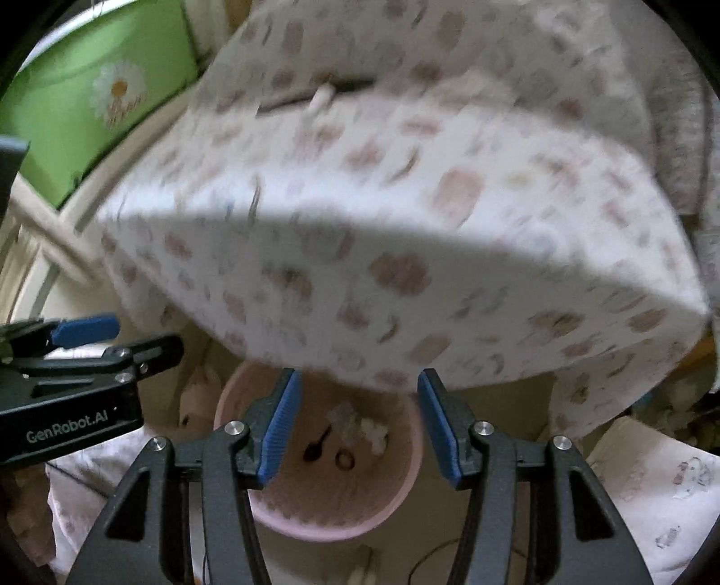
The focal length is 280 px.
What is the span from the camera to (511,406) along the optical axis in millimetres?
439

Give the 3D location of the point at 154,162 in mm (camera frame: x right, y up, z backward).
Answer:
(-222, 152, -207)

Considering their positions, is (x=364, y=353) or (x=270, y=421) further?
(x=364, y=353)

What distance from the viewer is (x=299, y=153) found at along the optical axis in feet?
0.518

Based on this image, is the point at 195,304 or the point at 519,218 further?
the point at 195,304

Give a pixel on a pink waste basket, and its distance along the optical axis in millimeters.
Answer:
[315, 527], 228 millimeters

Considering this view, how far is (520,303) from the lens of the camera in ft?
0.419

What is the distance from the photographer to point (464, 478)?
0.060 m

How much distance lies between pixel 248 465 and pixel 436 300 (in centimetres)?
11.9

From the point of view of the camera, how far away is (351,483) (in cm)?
39.8

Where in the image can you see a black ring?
[344, 459]

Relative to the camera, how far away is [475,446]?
69 millimetres

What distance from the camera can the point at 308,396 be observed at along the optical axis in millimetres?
457

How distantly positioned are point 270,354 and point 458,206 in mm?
227

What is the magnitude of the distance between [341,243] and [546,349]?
15.4 centimetres

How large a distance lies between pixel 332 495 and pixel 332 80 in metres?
0.542

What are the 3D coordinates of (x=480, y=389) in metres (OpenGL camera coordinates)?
(0.226, -0.160, -0.465)

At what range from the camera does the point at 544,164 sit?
0.449 ft

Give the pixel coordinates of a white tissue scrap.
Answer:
[376,434]

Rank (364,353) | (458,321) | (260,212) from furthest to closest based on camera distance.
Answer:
(364,353) > (458,321) > (260,212)
